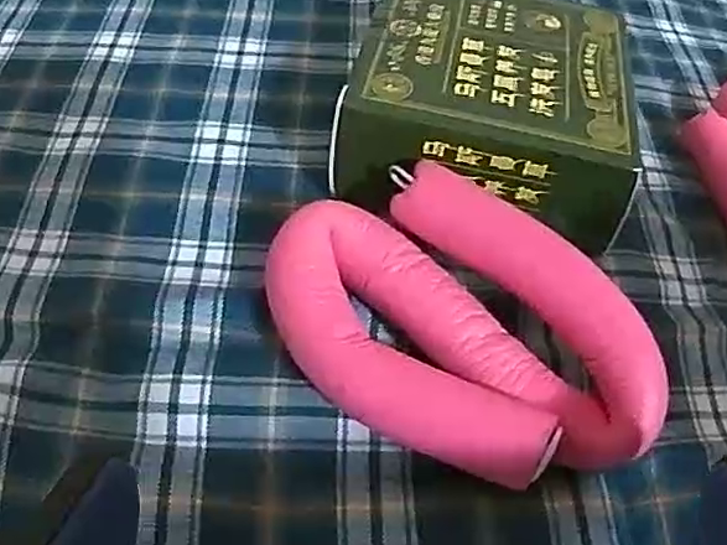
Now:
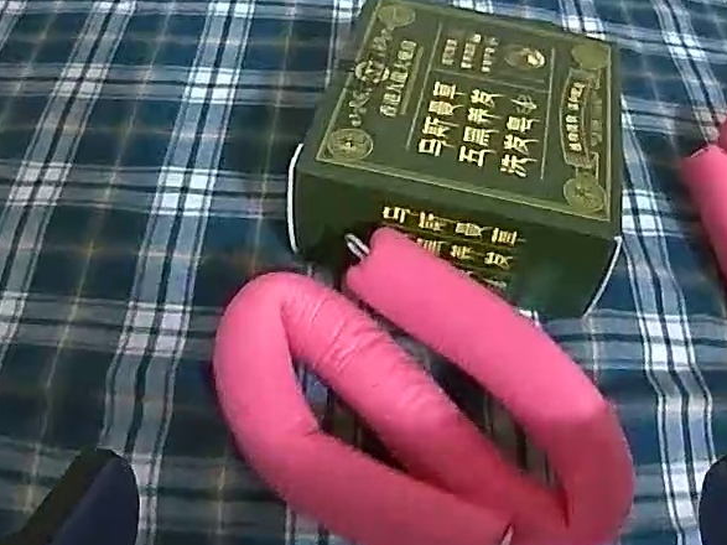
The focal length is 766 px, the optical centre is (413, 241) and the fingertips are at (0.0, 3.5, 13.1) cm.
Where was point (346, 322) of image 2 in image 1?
[391, 245]
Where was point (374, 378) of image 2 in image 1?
[421, 294]
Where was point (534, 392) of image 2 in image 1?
[573, 304]
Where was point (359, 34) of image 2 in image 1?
[386, 2]
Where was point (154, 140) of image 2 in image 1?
[188, 99]
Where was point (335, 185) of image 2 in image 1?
[379, 120]
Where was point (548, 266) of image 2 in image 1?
[570, 204]
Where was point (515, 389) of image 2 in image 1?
[555, 302]
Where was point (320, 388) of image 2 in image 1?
[363, 313]
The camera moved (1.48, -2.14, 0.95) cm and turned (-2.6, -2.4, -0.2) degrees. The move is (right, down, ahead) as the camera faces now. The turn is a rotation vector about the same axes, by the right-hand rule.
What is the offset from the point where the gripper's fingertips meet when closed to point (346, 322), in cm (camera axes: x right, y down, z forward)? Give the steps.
Same point in image 1: (391, 245)
Lens distortion: small
Corrected for the turn = (391, 245) rotated by (2.6, 2.4, 0.2) degrees = (423, 210)
Disparity in y = 210 − 322 = -112 px
Pixels from centre = 210 − 241 = -31 px
Depth = (focal length × move down − pixels from centre × move ahead) ÷ disparity = (766 × (-2.14) − (-31) × 0.95) ÷ (-112) = (-1639.24 − (-29.45)) ÷ (-112) = -1609.79 ÷ (-112) = 14.4 cm
Right of the camera = (x − centre x) × depth ÷ focal length = (346 − 413) × 14.4 ÷ 766 = -1.3 cm
Down from the camera = (y − centre y) × depth ÷ focal length = (322 − 241) × 14.4 ÷ 766 = 1.5 cm
From the fingertips = (right, down, depth) − fingertips = (-1.3, 1.5, 14.4) − (0.0, 3.5, 13.1) = (-1.3, -2.0, 1.3) cm
Between the fingers? no
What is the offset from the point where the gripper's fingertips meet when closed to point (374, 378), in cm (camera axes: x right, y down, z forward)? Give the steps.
Same point in image 1: (421, 294)
Lens distortion: small
Corrected for the turn = (421, 294) rotated by (2.6, 2.4, 0.2) degrees = (453, 259)
Disparity in y = 259 − 378 = -119 px
Pixels from centre = 259 − 241 = 18 px
Depth = (focal length × move down − pixels from centre × move ahead) ÷ disparity = (766 × (-2.14) − 18 × 0.95) ÷ (-119) = (-1639.24 − 17.1) ÷ (-119) = -1656.34 ÷ (-119) = 13.9 cm
Right of the camera = (x − centre x) × depth ÷ focal length = (374 − 413) × 13.9 ÷ 766 = -0.7 cm
Down from the camera = (y − centre y) × depth ÷ focal length = (378 − 241) × 13.9 ÷ 766 = 2.5 cm
From the fingertips = (right, down, depth) − fingertips = (-0.7, 2.5, 13.9) − (0.0, 3.5, 13.1) = (-0.7, -1.0, 0.8) cm
Between the fingers? maybe
